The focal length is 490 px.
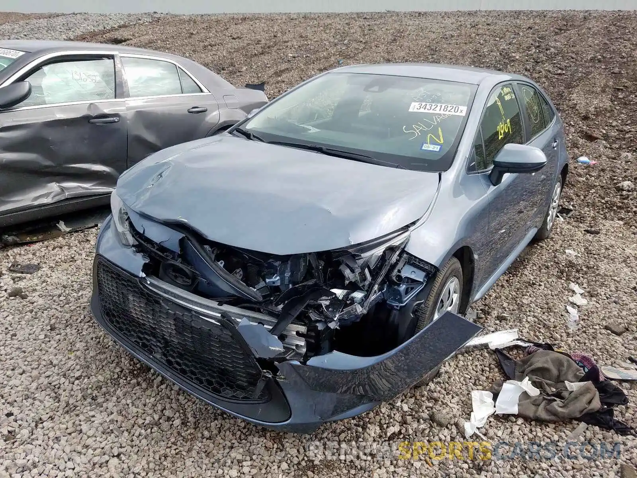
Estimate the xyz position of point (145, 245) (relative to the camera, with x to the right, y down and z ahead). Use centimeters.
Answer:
(-83, 3, 237)

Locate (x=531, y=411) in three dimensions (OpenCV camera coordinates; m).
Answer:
(1.16, 0.94, 2.68)

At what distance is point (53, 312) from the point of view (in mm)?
3275

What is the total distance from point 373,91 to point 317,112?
1.39ft

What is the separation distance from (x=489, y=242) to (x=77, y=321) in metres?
2.66

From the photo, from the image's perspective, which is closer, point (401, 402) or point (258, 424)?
point (258, 424)

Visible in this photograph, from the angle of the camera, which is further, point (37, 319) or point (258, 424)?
point (37, 319)

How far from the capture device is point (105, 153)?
4.39 metres

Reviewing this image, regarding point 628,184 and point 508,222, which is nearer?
point 508,222

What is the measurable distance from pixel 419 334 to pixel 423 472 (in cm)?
71

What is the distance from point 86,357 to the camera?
2883 mm

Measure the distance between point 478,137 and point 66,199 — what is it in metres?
3.36

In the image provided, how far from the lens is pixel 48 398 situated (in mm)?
2594

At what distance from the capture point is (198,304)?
2.13 m

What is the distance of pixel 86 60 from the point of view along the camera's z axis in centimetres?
443

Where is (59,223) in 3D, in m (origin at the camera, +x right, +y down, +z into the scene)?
(-2.38, -0.14, 4.52)

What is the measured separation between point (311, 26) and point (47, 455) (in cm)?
1515

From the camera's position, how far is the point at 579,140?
25.3 feet

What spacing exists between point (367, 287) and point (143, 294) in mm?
1047

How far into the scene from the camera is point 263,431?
2.46 metres

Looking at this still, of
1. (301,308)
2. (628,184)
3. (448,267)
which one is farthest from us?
(628,184)

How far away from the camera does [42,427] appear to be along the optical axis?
2.42m

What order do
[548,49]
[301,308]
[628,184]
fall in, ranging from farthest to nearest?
[548,49]
[628,184]
[301,308]
